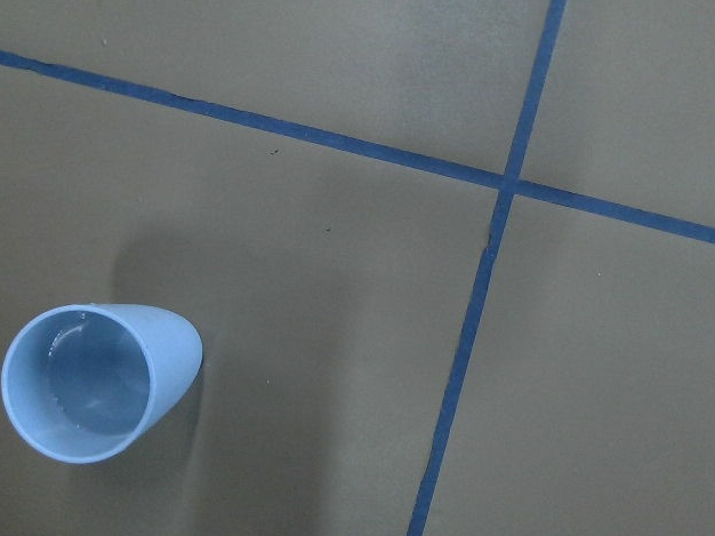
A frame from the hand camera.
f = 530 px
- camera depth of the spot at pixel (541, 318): 0.35 m.
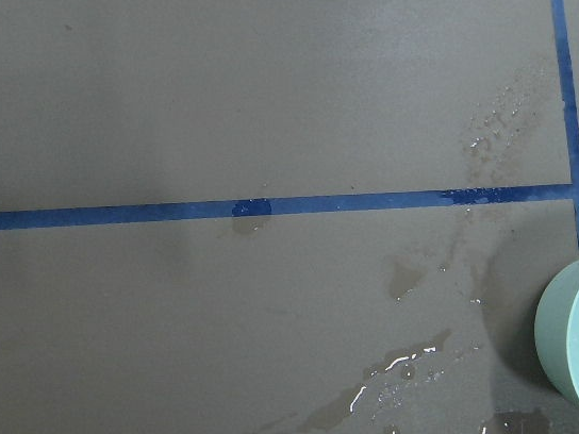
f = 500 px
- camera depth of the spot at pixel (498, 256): 0.32 m.
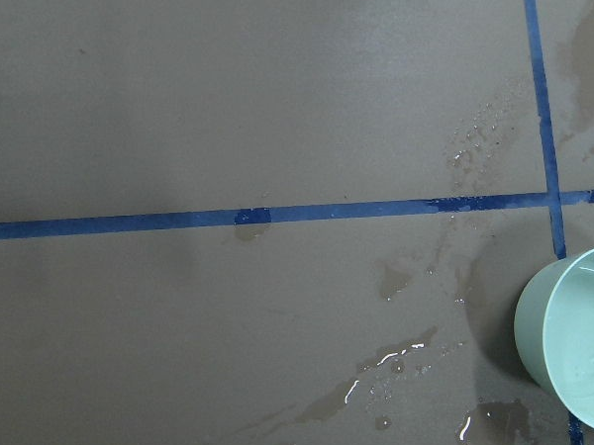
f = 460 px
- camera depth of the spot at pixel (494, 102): 0.33 m.
